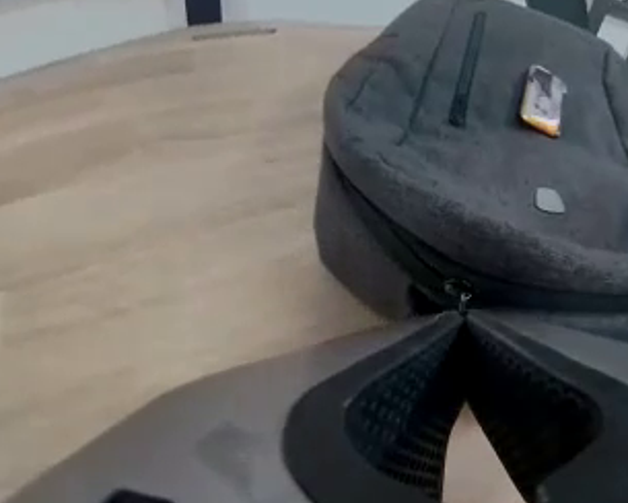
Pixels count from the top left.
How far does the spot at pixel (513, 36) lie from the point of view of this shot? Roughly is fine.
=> 8 in
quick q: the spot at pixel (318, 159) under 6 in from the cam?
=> No
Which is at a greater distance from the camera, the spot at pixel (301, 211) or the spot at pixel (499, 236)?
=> The spot at pixel (301, 211)
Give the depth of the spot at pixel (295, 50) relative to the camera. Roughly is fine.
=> 14 in
